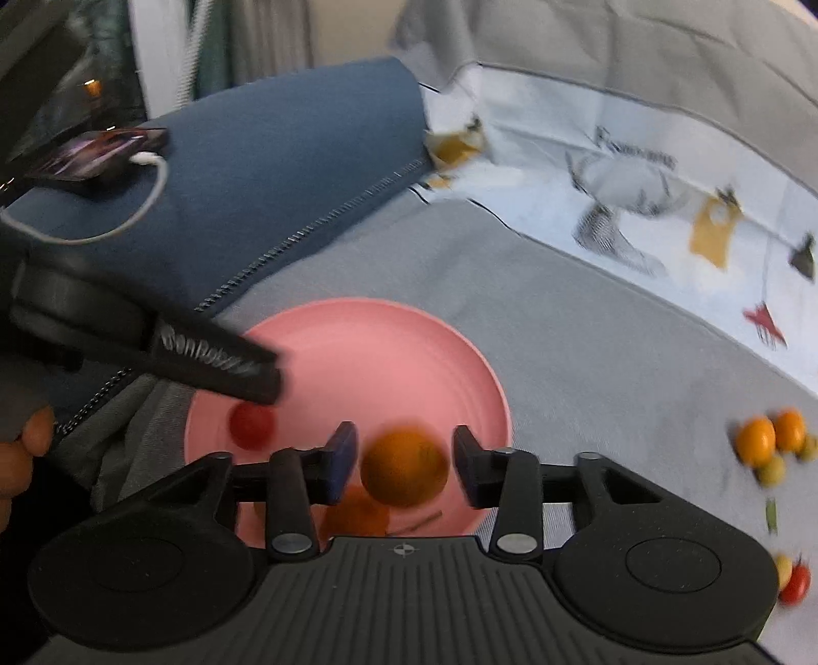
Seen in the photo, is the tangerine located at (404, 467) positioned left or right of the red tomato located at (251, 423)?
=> right
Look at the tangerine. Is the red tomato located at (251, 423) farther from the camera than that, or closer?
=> farther
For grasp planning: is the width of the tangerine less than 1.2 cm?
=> No.
